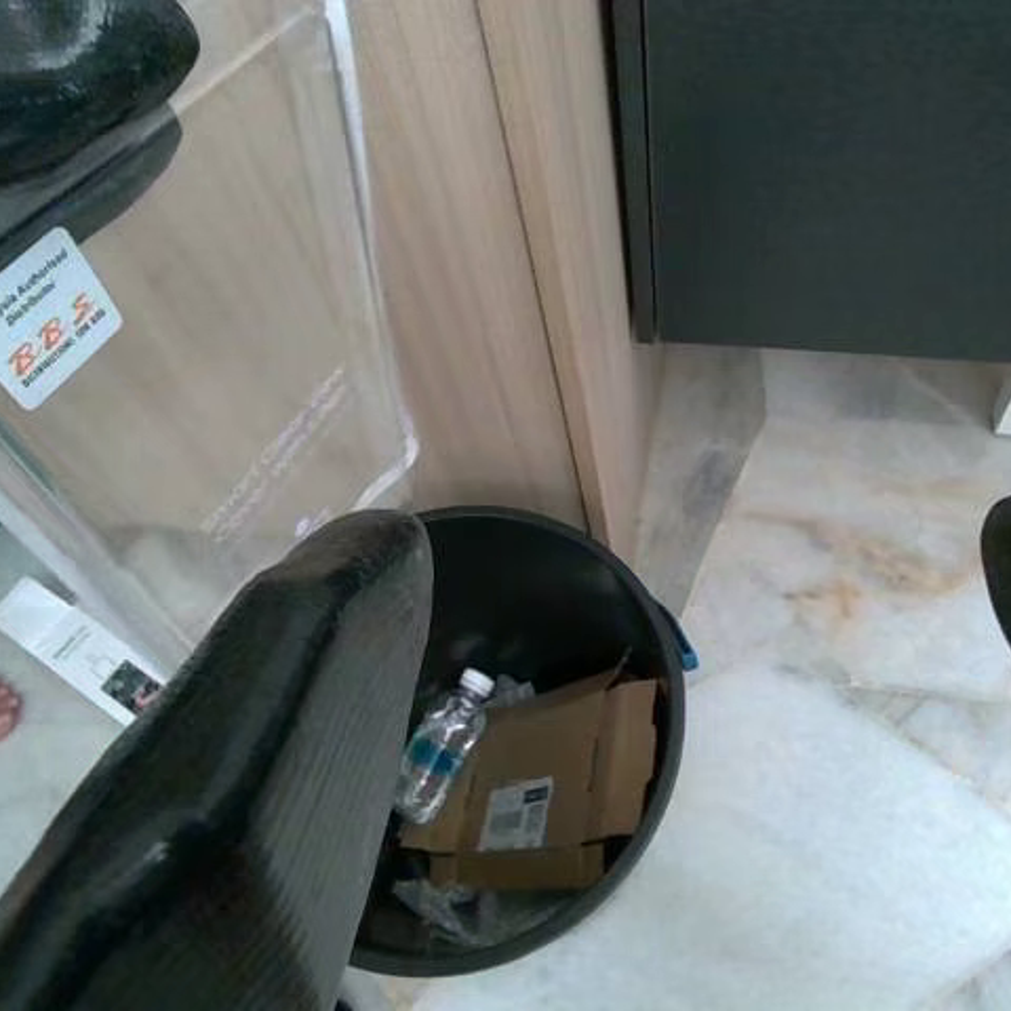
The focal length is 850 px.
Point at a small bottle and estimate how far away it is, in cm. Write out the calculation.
Position in the image: (445, 740)
Opposite edges: (401, 815), (482, 672)
Apparent size = sqrt((482 - 401)^2 + (815 - 672)^2) = 164 px
Real size: about 13.3 cm
Depth = focal length * real size / apparent size = 850 * 13.3 / 164 = 68.9 cm
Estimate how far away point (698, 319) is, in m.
0.693
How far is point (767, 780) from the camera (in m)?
0.739
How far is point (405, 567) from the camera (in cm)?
8.8
